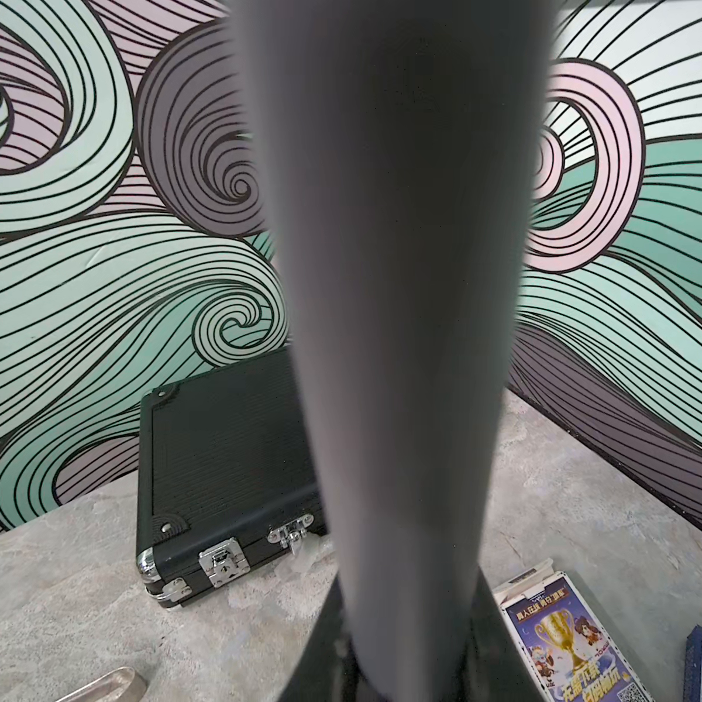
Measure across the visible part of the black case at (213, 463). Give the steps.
True size ≈ 20.5 cm
Endpoints: (194, 377), (239, 576)
Apparent size = √((239 − 194)² + (576 − 377)²) = 204 px
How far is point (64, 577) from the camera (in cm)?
34.0
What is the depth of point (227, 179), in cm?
41.6
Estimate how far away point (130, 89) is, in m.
0.344
